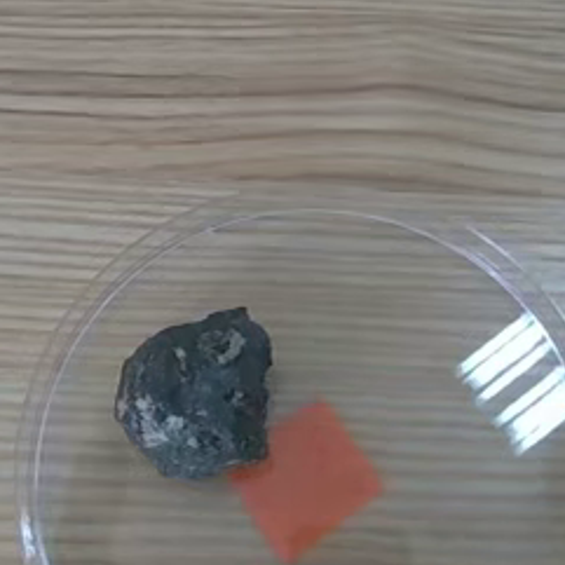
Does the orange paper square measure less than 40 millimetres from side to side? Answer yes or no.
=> yes
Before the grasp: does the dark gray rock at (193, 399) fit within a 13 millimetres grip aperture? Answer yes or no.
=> no
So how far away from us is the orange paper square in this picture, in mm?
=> 156 millimetres.
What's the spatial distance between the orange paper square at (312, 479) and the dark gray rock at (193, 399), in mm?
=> That's roughly 24 millimetres.
